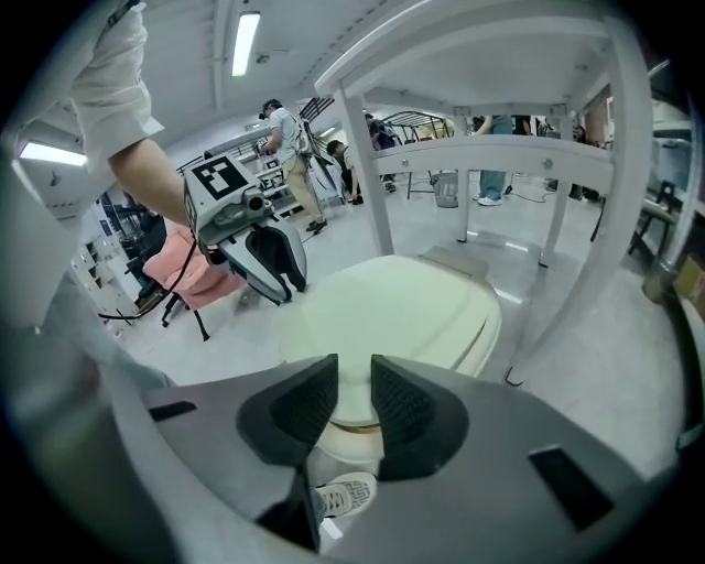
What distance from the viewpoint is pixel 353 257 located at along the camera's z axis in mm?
1235

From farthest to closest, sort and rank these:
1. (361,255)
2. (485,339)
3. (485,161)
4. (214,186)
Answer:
(361,255)
(485,161)
(214,186)
(485,339)

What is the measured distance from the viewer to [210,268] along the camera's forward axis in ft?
2.172

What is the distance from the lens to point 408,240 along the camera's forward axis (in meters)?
1.216

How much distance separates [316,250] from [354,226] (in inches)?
20.25

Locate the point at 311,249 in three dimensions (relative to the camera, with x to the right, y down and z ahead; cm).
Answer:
(-43.1, -24.5, 157.4)

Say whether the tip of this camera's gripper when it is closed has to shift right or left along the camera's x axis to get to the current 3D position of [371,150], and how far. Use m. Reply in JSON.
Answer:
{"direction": "right", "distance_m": 0.047}

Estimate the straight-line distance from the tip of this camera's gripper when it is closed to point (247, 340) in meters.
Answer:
0.978

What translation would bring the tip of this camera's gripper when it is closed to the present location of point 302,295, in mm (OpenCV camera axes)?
(-63, -26, 105)

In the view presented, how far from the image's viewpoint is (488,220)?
44.94 inches

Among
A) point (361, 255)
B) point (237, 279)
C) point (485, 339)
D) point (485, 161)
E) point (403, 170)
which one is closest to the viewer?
point (485, 339)

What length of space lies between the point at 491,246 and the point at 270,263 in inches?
47.77

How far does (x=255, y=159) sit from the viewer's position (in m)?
2.791

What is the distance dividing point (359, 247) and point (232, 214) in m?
1.190

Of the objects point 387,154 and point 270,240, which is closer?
point 270,240

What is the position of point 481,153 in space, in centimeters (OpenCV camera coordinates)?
(19.9, -19.2, 19.1)

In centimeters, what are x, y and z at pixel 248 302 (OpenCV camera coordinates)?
(-79.5, 20.5, 110.4)

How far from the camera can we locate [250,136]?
2.417 m

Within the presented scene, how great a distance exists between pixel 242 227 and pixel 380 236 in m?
0.387

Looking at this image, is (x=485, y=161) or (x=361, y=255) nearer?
(x=485, y=161)

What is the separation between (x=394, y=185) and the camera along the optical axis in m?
2.920

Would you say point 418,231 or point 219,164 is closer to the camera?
point 219,164

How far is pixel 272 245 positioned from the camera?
0.731 feet

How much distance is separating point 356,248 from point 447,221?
0.825 metres

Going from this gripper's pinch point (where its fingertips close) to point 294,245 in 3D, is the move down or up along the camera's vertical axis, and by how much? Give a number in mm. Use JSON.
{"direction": "up", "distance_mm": 94}

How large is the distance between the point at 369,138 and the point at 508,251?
3.401 ft

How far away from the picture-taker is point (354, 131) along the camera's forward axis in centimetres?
32.1
